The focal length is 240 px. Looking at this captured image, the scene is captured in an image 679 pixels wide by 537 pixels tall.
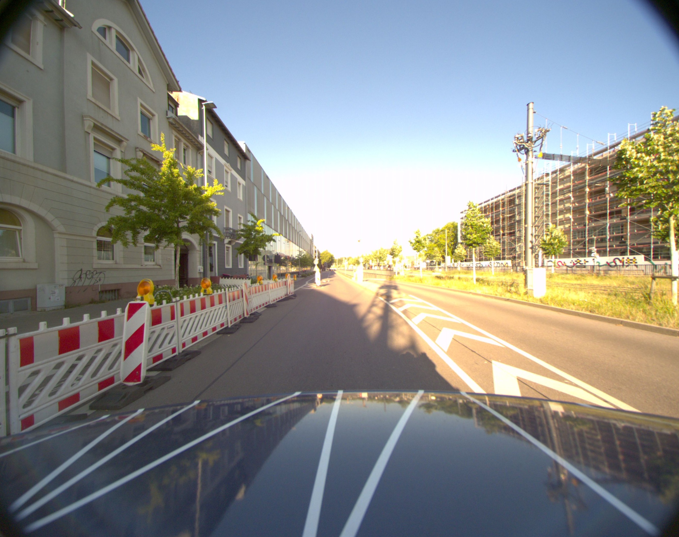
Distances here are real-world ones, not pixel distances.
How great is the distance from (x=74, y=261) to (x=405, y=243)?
49.9 m

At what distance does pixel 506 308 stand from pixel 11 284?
667 inches

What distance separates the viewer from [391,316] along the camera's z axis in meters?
8.12

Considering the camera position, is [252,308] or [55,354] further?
[252,308]

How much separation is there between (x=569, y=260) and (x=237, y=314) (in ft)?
186

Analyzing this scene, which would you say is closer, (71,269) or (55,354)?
(55,354)

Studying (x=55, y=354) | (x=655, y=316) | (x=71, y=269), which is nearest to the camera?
(x=55, y=354)

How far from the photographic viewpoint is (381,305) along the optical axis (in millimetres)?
10481

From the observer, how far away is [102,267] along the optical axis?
35.1ft

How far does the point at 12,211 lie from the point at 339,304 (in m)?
11.8

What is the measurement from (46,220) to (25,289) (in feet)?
8.27

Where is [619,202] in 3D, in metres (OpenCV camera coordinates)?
(9.29, -2.27, 7.93)

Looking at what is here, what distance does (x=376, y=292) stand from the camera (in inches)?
597

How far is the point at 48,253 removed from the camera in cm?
884

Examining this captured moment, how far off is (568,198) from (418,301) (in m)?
54.4

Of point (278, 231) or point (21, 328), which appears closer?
point (21, 328)

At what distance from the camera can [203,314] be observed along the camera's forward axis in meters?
5.16

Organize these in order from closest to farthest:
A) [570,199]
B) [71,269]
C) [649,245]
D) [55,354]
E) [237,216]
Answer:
1. [55,354]
2. [71,269]
3. [237,216]
4. [649,245]
5. [570,199]

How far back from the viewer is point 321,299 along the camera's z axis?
44.0ft

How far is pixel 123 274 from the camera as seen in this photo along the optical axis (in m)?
11.8

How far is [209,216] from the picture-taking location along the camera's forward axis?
10.6 metres

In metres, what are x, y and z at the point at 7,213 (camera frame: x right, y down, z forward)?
(-10.86, -1.87, 7.78)

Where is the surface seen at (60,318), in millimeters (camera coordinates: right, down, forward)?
(-9470, 1586, 8069)
